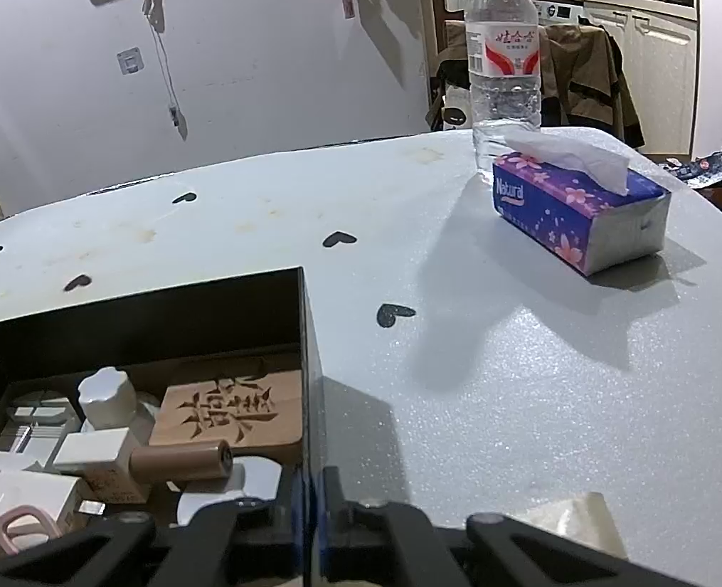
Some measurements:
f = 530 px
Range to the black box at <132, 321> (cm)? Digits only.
26

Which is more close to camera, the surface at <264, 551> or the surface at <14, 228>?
surface at <264, 551>

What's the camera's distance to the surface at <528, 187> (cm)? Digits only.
38

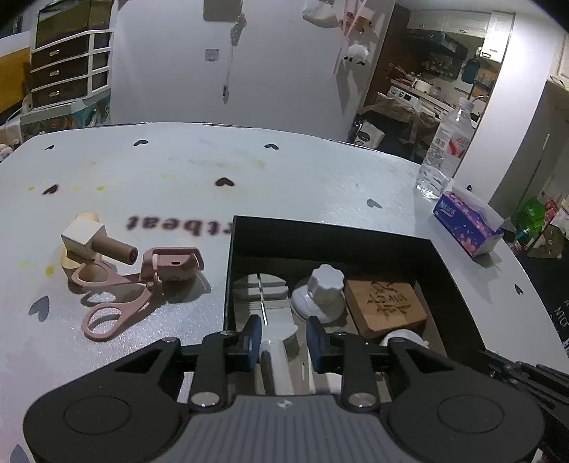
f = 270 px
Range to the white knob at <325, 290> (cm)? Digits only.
22

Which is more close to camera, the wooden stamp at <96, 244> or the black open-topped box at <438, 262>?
wooden stamp

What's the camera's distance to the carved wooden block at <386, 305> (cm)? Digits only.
24

